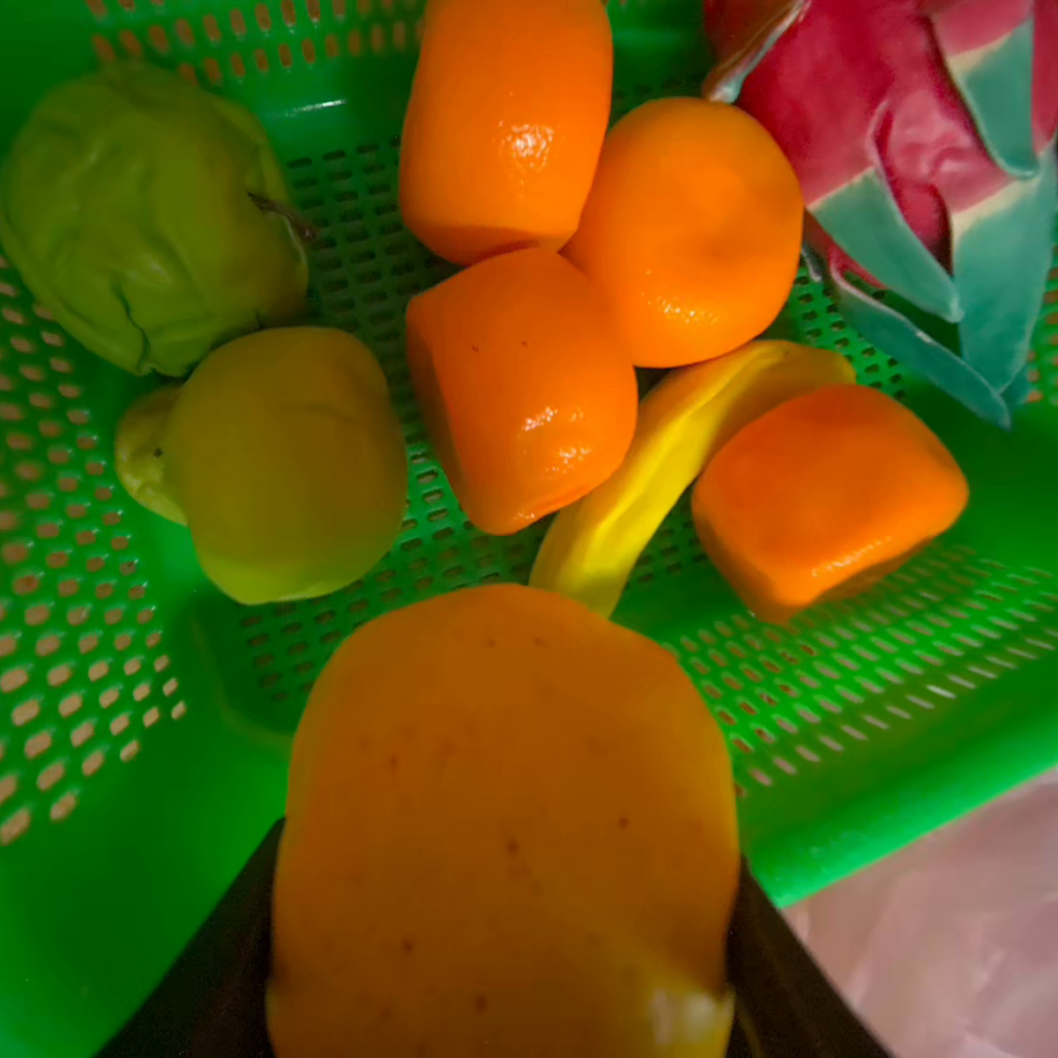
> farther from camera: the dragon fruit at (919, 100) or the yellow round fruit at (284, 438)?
the dragon fruit
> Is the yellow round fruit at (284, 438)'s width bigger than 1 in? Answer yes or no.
yes
